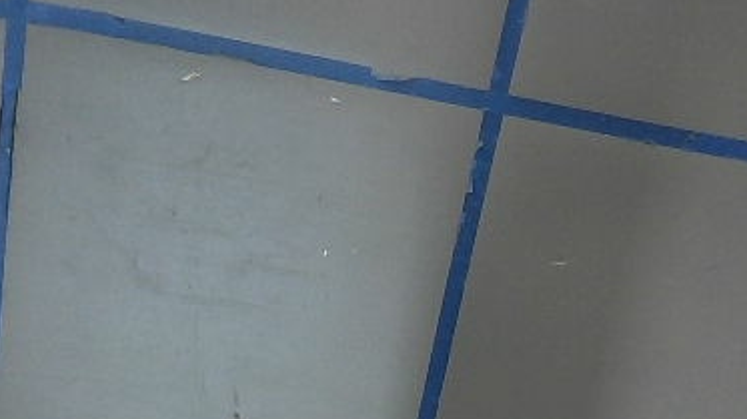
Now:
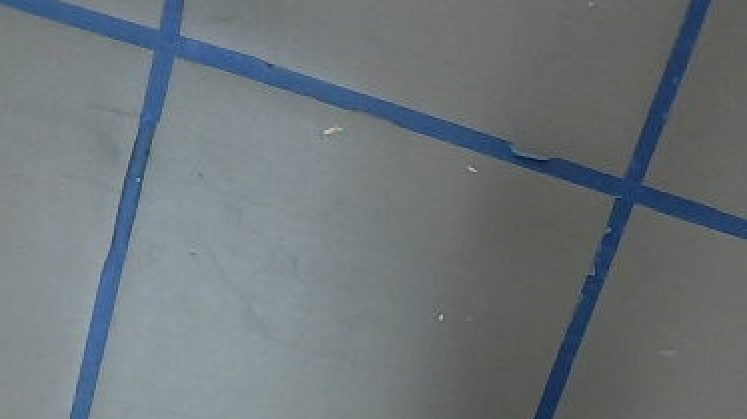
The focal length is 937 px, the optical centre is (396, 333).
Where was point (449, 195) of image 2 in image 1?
[316, 128]
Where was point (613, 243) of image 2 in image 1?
[487, 158]
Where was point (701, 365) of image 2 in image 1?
[595, 273]
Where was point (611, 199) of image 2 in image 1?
[480, 112]
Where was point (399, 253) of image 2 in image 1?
[275, 193]
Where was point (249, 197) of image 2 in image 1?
[118, 153]
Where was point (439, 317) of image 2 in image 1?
[324, 253]
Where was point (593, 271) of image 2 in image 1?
[472, 189]
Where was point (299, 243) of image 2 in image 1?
[174, 194]
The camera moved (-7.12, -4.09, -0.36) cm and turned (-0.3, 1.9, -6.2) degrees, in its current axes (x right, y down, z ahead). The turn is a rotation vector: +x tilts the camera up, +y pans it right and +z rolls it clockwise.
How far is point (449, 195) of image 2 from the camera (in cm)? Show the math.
Same point in image 1: (316, 128)
Lens distortion: small
Without the rotation = (316, 128) rotated by (0.3, -1.9, 6.2) degrees = (308, 113)
Disparity in x = 308 − 449 = -141 px
Pixels from centre = 308 − 396 = -88 px
Depth = (focal length × move right − pixels from centre × move ahead) ÷ disparity = (937 × (-7.12) − (-88) × (-0.36)) ÷ (-141) = (-6671.44 − 31.68) ÷ (-141) = -6703.12 ÷ (-141) = 47.5 cm
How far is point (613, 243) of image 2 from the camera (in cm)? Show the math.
Same point in image 1: (487, 158)
Lens distortion: small
Without the rotation = (487, 158) rotated by (0.3, -1.9, 6.2) degrees = (474, 163)
Disparity in x = 474 − 613 = -139 px
Pixels from centre = 474 − 396 = 78 px
Depth = (focal length × move right − pixels from centre × move ahead) ÷ disparity = (937 × (-7.12) − 78 × (-0.36)) ÷ (-139) = (-6671.44 − (-28.08)) ÷ (-139) = -6643.36 ÷ (-139) = 47.8 cm
